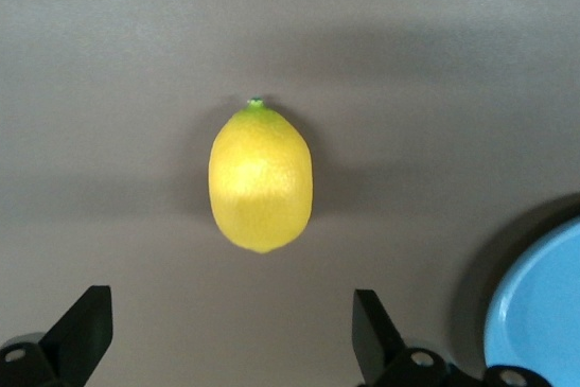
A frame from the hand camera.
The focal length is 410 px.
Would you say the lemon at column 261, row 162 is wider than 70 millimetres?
No.
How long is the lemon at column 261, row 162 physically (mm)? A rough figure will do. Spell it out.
Ninety millimetres.
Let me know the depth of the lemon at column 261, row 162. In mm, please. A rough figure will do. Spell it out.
Two hundred twenty millimetres.
